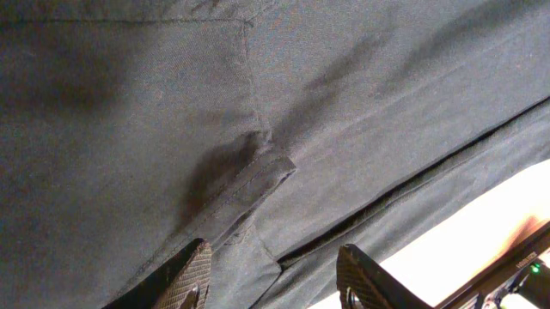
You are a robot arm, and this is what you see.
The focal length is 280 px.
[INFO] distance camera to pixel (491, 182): 31 centimeters
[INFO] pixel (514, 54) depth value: 23 centimeters
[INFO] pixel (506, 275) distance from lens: 43 centimeters
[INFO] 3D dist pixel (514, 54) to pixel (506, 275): 37 centimeters
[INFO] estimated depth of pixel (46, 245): 13 centimeters
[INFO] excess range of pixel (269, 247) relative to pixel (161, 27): 9 centimeters
